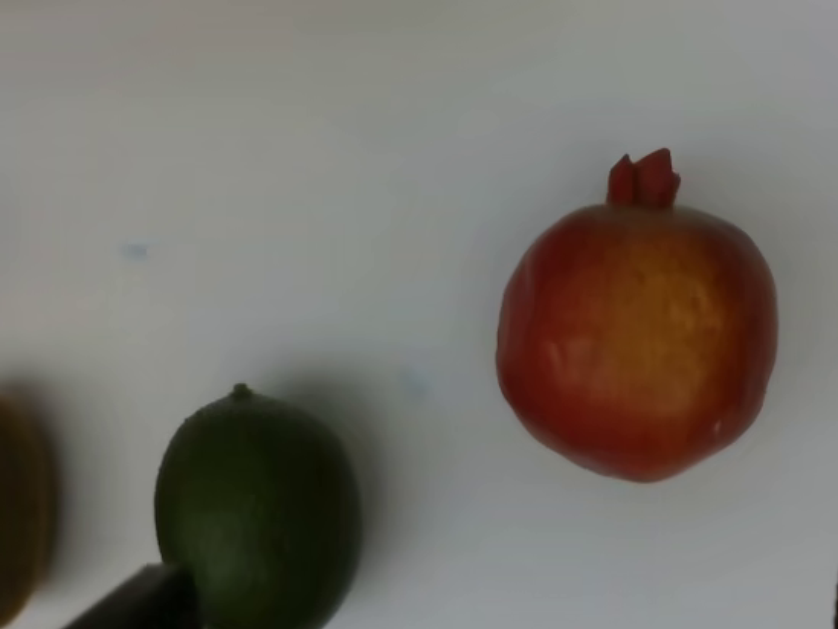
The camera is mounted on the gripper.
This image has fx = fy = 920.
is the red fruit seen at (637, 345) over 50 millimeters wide Yep.
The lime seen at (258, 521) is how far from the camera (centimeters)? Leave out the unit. 25.7
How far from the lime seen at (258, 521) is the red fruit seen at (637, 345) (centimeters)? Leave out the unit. 11.5
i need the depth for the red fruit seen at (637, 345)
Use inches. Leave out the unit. 9.1
